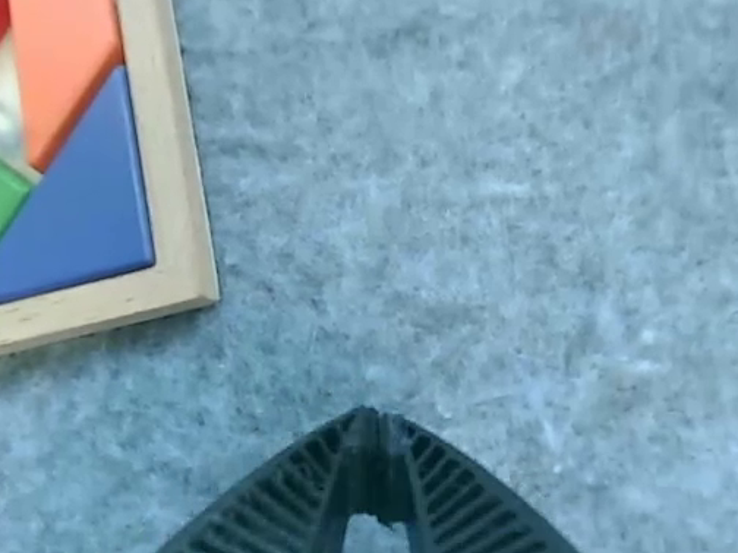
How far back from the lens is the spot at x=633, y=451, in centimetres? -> 12.5 cm
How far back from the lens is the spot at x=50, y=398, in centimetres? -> 15.4 cm
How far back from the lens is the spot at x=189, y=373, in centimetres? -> 14.8 cm
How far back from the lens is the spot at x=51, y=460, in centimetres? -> 15.1 cm
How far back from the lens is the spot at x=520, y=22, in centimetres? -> 14.7 cm
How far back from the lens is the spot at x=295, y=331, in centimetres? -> 14.5 cm
